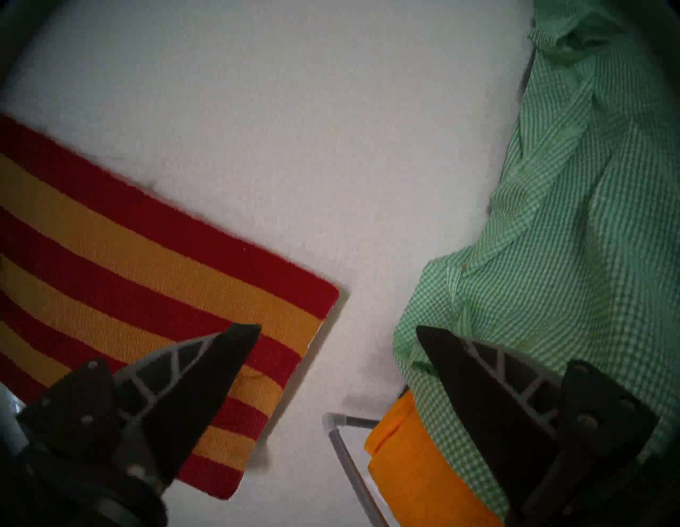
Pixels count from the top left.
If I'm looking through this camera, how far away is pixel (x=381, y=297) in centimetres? Roughly 35.4 cm.
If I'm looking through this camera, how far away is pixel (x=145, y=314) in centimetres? 25.4 cm from the camera.
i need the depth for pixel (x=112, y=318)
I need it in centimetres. Maybe 24.2 cm.
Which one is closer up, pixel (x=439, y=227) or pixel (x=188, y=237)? Pixel (x=188, y=237) is nearer the lens.
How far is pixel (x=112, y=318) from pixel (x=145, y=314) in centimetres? Somewhere around 3.8 cm.
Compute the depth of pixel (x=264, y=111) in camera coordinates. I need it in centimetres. Roughly 26.0 cm.
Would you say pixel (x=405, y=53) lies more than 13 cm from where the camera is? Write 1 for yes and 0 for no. 1
